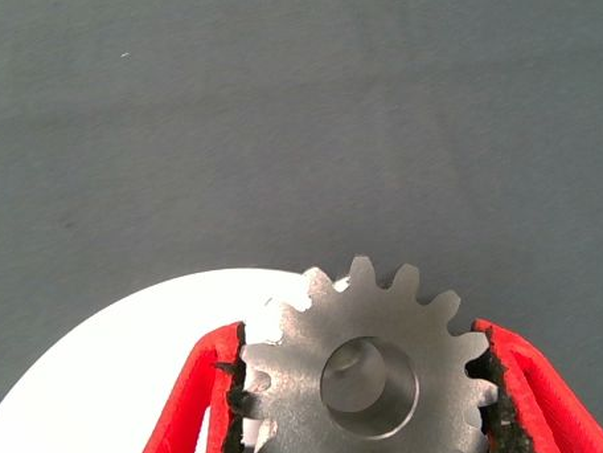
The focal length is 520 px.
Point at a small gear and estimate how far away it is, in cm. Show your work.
Pixel: (366, 400)
Endpoints: (251, 407), (484, 380)
Apparent size = √((484 − 251)² + (407 − 380)²) = 235 px
Actual size ≈ 3.7 cm
Distance = focal length × actual size / apparent size = 520 × 3.7 / 235 = 8.2 cm
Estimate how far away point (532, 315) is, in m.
0.15
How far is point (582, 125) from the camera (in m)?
0.16
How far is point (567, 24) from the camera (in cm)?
17.2
